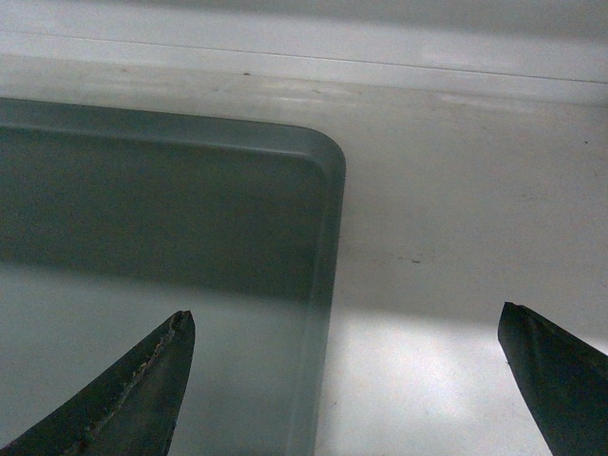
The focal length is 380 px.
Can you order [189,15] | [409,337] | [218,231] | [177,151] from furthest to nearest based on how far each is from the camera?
[189,15] → [177,151] → [218,231] → [409,337]

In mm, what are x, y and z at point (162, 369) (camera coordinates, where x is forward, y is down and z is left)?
(80, 29, 31)

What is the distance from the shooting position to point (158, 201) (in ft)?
0.700

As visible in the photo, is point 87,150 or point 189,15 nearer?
point 87,150

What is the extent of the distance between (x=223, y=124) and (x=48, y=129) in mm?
121

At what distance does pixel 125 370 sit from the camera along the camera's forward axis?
74 millimetres

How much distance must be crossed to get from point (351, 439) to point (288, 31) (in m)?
0.269

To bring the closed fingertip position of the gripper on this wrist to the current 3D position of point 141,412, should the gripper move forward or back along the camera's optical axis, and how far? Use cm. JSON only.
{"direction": "back", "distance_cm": 2.8}

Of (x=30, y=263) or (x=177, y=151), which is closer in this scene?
(x=30, y=263)

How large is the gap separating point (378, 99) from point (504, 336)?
0.231m

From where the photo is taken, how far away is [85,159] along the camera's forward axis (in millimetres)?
236

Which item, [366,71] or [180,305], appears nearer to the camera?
[180,305]

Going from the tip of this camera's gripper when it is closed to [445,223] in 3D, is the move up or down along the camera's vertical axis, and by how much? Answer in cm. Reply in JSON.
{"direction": "up", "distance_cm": 2.9}

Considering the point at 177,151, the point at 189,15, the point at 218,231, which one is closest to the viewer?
the point at 218,231

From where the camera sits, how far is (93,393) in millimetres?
69

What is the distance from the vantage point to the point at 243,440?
0.136 m

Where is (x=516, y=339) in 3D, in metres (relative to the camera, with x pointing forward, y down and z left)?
(0.093, 0.026, -0.051)

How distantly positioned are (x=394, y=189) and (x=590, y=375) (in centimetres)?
16.4

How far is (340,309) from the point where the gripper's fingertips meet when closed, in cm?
7.5

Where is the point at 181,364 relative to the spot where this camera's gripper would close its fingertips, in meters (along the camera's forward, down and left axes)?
(-0.011, 0.008, 0.040)

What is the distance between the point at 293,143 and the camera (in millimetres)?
234

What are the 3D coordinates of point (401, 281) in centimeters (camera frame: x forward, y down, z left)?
(18.6, 2.3, -4.4)

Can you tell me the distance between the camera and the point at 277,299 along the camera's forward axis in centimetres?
17.3

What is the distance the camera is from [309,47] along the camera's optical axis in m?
0.289

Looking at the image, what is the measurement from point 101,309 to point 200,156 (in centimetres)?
11.0

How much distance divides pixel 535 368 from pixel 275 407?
92 millimetres

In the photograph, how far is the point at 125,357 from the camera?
78 mm
